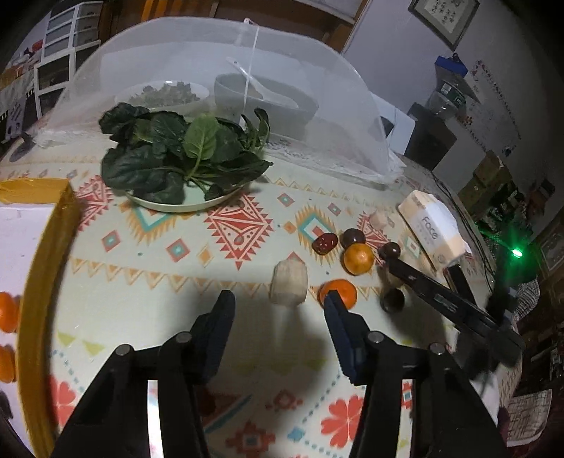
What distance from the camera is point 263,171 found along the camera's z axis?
215 mm

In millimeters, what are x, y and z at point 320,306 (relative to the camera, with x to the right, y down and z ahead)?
(38, 63, 195)

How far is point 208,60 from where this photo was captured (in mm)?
291

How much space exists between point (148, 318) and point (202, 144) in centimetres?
16.2

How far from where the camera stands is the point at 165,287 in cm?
15.8

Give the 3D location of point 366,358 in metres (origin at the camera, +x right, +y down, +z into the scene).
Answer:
(0.032, 0.044, 0.067)

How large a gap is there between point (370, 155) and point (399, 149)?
2.308 ft

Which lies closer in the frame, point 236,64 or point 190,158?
point 190,158

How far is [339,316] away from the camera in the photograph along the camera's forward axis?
91 millimetres

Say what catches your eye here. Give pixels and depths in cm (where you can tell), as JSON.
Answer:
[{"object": "yellow-rimmed tray", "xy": [46, 247]}, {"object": "orange", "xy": [348, 293], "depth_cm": 18.0}, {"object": "mesh food cover", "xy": [226, 88]}, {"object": "beige chunk", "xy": [288, 284], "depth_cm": 16.7}]

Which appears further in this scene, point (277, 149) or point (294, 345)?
point (277, 149)

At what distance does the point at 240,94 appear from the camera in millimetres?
244

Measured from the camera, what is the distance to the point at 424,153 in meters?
1.198

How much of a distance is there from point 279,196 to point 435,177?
2.383 feet

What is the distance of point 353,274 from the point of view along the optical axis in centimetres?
22.3

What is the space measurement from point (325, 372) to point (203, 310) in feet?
0.377

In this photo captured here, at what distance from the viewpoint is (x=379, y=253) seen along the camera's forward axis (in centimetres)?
26.6

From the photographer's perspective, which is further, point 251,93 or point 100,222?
point 251,93
